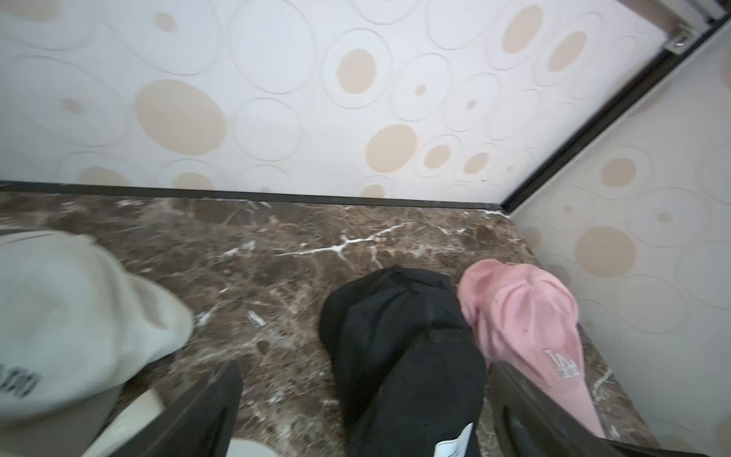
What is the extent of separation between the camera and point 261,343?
31.9cm

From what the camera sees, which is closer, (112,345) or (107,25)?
(112,345)

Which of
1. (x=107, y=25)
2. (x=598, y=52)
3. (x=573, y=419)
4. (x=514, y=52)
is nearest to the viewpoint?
(x=573, y=419)

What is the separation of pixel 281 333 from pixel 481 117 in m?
0.49

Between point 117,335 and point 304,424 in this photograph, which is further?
point 304,424

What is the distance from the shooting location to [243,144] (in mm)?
405

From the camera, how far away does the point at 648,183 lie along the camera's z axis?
19.48 inches

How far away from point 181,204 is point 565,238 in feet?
2.65

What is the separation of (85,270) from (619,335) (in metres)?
0.88

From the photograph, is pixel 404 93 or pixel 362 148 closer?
pixel 404 93

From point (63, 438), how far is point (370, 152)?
488 mm

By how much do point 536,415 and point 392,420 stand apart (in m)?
0.20

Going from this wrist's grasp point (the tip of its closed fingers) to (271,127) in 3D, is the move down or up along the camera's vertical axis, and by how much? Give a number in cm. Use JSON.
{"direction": "up", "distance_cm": 19.6}

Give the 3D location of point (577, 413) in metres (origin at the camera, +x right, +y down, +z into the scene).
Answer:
(0.292, 0.236, 0.346)

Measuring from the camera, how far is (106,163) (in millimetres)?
366

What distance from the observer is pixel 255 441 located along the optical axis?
0.27 m

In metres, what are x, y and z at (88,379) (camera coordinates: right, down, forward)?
(-0.244, 0.127, 0.227)

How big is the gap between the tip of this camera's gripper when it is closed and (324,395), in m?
0.26

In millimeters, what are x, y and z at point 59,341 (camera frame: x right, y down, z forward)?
(-270, 95, 227)

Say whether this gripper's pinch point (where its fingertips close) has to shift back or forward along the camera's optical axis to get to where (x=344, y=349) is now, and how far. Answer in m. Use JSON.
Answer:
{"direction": "forward", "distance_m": 0.194}

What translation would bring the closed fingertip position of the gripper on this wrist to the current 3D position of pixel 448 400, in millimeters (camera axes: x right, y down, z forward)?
(82, 104, 149)

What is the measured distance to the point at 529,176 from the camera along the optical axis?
676mm

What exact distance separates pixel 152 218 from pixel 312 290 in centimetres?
24.4

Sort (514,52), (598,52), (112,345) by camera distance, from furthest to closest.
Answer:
(598,52), (514,52), (112,345)

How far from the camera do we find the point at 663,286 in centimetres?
47.8

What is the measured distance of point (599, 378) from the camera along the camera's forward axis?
469 millimetres

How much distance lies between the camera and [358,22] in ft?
1.05
